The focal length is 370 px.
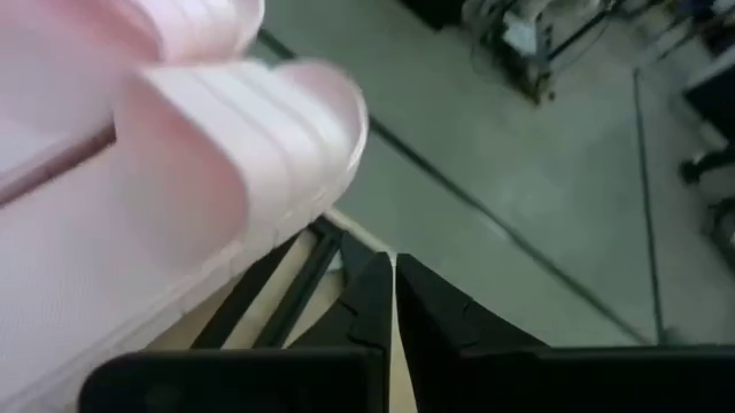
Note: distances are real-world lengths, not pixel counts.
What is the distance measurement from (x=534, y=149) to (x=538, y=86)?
550 millimetres

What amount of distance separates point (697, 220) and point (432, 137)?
2.96 metres

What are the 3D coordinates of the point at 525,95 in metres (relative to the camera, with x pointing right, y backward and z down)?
(1.140, -2.673, -0.770)

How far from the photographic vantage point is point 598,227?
2471mm

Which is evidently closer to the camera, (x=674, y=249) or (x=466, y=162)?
(x=466, y=162)

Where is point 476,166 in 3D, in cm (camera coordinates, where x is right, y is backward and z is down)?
(60.8, -207.8, -20.2)

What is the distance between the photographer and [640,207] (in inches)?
114.32

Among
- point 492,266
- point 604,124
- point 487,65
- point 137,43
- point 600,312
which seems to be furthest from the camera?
point 604,124

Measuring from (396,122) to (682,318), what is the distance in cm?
237.3

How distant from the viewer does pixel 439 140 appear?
2010 mm

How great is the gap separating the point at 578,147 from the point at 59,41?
312.9cm

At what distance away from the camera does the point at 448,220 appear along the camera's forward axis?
1.80m

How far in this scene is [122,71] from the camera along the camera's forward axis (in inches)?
7.74

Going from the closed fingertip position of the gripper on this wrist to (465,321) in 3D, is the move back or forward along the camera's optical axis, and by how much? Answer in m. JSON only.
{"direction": "back", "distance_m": 0.043}

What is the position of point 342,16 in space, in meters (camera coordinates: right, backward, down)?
(-0.126, -2.013, -1.007)

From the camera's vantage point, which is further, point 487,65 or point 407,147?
point 487,65

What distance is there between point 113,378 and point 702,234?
4356 millimetres

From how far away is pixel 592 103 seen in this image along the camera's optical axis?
321.1 cm

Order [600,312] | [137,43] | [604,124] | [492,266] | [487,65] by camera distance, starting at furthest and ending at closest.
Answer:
[604,124], [487,65], [600,312], [492,266], [137,43]

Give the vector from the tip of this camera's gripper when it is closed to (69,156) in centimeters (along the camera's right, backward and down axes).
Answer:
(-15.0, -6.5, -4.0)

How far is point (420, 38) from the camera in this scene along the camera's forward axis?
7.576ft

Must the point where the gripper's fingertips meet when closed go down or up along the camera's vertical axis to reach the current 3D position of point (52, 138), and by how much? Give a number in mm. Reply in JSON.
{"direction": "up", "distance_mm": 48}

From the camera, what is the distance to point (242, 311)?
1.104 feet

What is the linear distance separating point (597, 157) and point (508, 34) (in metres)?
1.17

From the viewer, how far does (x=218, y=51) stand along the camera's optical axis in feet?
0.77

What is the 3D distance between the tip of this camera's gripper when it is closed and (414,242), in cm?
155.7

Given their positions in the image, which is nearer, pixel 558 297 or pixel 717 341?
pixel 558 297
